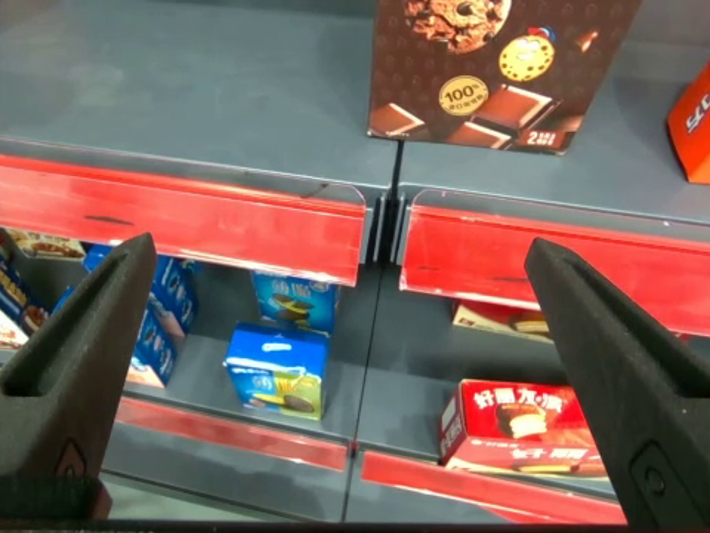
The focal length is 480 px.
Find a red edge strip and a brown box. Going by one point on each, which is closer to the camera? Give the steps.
Red edge strip: pixel (527, 504), depth ≈ 52.8 cm
Brown box: pixel (491, 65), depth ≈ 18.9 cm
Compare the depths: 18.9 < 52.8
Closer: brown box
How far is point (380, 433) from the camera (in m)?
0.552
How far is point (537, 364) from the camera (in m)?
0.584
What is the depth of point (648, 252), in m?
0.194
